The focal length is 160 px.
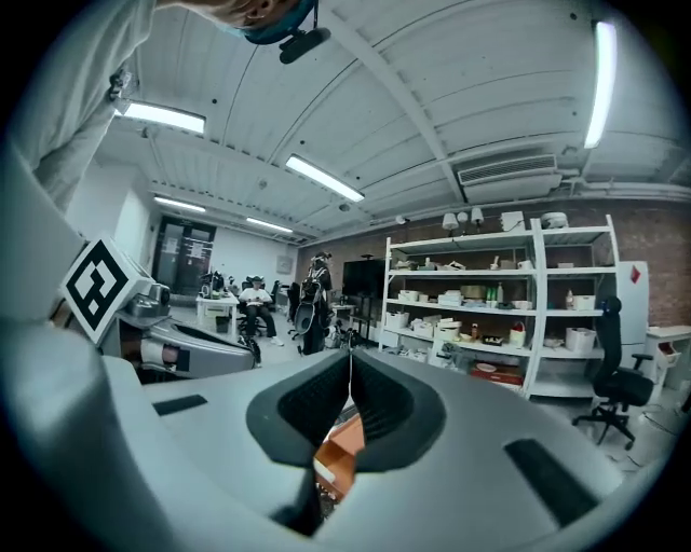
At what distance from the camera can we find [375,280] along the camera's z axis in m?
2.990

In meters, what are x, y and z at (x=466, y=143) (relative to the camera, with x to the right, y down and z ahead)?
(1.376, -1.478, 1.384)

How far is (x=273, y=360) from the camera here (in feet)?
6.608

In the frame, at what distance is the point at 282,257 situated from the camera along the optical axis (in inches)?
228.83

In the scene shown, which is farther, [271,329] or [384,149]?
[271,329]

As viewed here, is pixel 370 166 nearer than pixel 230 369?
No

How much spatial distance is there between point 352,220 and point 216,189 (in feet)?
10.918

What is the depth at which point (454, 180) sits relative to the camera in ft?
6.142

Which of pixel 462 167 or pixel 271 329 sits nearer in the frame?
pixel 462 167

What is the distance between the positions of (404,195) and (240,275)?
208.08 inches

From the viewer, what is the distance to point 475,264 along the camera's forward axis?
2.058 m

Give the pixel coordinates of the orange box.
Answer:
[344, 440]

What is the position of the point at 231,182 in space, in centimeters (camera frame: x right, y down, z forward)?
(-238.1, -172.6, 260.3)

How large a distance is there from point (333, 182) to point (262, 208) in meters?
2.705

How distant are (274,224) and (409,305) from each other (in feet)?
12.503

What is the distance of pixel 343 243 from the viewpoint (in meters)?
4.421

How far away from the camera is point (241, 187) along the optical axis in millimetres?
2786

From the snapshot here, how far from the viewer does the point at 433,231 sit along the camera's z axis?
2.697 metres
